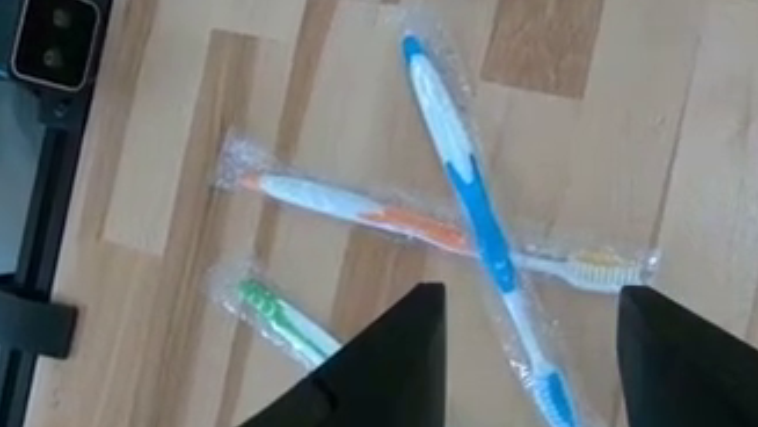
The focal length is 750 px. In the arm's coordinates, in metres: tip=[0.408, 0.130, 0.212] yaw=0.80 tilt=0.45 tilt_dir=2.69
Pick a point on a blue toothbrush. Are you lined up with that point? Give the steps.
Blue toothbrush: pixel (545, 381)
Going straight down, the gripper lands at: (562, 262)
Gap right in the image ≈ -0.007 m
Gap up in the image ≈ -0.052 m
Image right, in the arm's axes = (cos(yaw), sin(yaw)) = (cos(0.80), sin(0.80)) = (0.697, 0.717)
Image up, in the arm's axes = (-sin(yaw), cos(yaw)) = (-0.717, 0.697)
Move = gap right * image right + gap up * image up = -0.007 * (0.697, 0.717) + (-0.052) * (-0.717, 0.697) = (0.032, -0.041) m
Goal = tip + move = (0.408, 0.130) + (0.032, -0.041) = (0.440, 0.089) m
Distance to move = sqrt(0.032^2 + (-0.041)^2) = 0.052 m
Lined up (within 0.02 m)? 0.052 >= 0.02, so no
